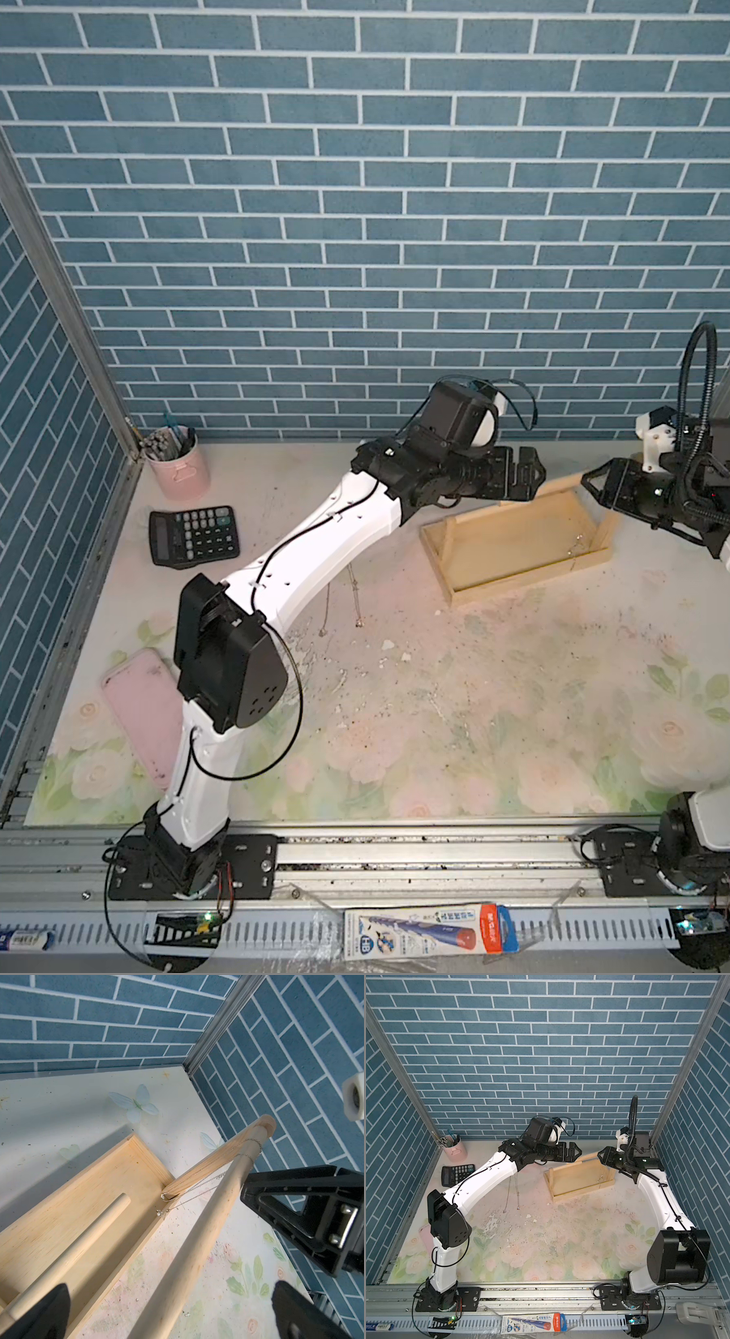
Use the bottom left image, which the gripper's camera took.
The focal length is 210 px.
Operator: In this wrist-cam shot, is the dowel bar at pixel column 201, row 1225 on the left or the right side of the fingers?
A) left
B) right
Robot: B
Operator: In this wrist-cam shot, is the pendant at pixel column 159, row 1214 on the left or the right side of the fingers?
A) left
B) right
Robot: A
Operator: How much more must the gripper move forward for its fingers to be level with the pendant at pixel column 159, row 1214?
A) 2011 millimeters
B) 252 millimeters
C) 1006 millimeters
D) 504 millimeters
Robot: B
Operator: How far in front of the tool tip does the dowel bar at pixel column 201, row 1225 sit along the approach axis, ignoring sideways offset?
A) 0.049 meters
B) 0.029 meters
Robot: A
